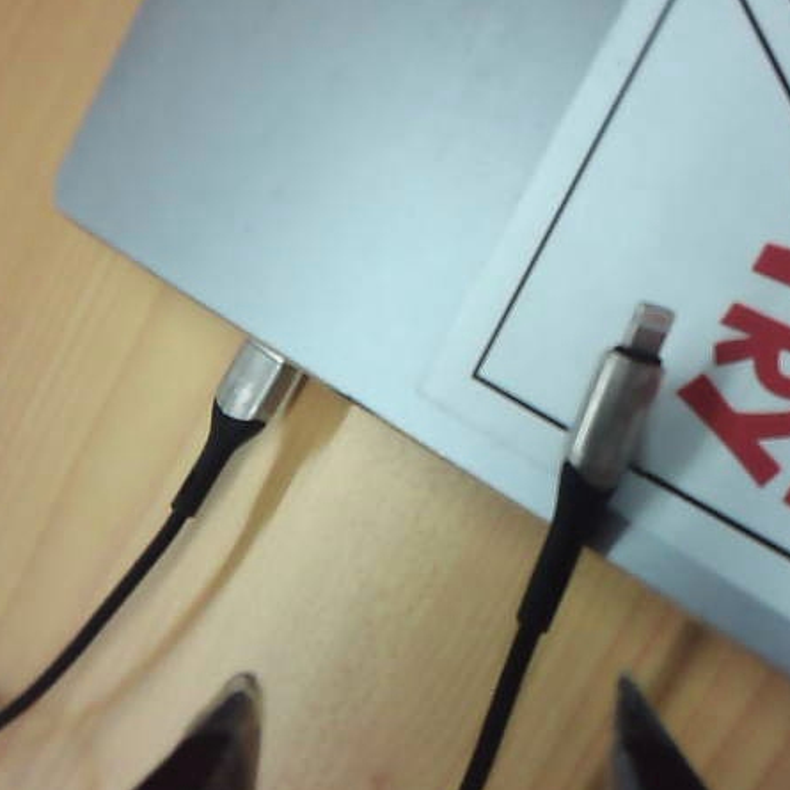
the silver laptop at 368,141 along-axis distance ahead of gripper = 10cm
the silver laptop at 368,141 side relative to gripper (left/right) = left
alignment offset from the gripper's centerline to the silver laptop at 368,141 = left: 2cm and up: 5cm
